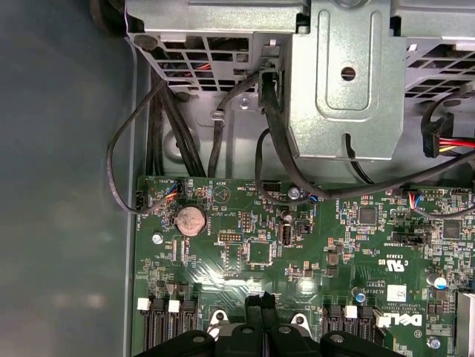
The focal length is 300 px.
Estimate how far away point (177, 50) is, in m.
0.148
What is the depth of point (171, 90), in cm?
21.3
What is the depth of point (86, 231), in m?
0.152
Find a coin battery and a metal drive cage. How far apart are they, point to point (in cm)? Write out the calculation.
Coin battery: pixel (191, 220), depth ≈ 20.1 cm
Metal drive cage: pixel (341, 82), depth ≈ 12.3 cm
Difference in the image plane ≈ 10.1 cm
Depth difference = 20.1 - 12.3 = 7.8 cm
Total distance = √(difference in the image plane² + depth difference²) = √(10.1² + 7.8²) = 12.8 cm
